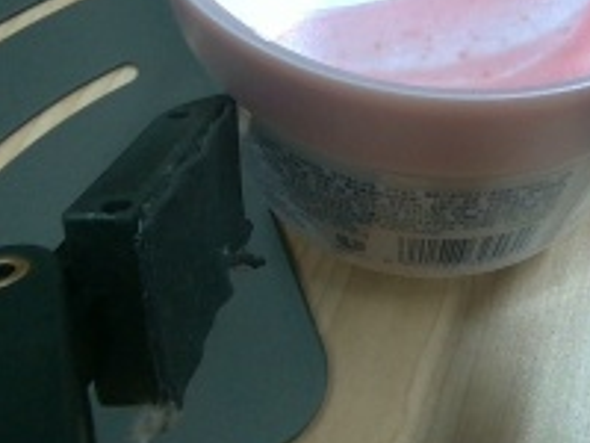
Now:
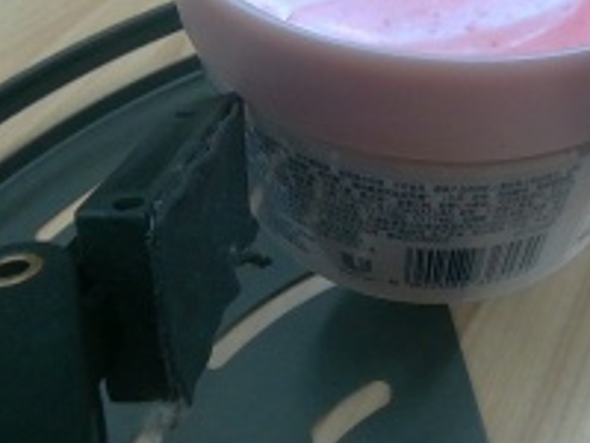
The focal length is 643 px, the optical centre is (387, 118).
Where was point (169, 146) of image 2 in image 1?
on the gripper
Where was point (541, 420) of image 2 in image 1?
hidden
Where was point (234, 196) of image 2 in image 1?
on the gripper
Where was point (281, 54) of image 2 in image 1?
moved
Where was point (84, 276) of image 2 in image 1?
on the gripper
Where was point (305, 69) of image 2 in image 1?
moved
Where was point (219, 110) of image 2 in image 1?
on the gripper
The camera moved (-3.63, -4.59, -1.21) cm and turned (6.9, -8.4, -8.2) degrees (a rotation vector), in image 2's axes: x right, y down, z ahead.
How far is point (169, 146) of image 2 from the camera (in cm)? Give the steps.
Same point in image 1: it moves with the camera, so can't triangulate
Estimated depth ≈ 8.1 cm
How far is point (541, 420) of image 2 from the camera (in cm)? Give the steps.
Same point in image 1: hidden, so can't triangulate
Estimated depth ≈ 17.6 cm
